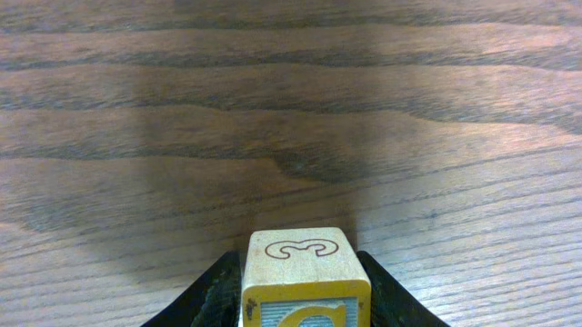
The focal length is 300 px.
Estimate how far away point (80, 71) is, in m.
0.082
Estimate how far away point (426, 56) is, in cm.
8.8
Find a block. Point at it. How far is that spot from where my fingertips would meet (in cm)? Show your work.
Where the fingertips would meet: pixel (290, 268), depth ≈ 9.5 cm
Block: pixel (306, 282), depth ≈ 7.0 cm
Ahead = object depth − fingertip depth = 7.0 − 9.5 = -2.5 cm
Right of the fingertips ≈ 0.4 cm
Down from the fingertips ≈ -0.6 cm
Total distance = √(ahead² + right² + down²) = √((-2.5)² + 0.4² + (-0.6)²) = 2.6 cm
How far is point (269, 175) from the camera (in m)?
0.092
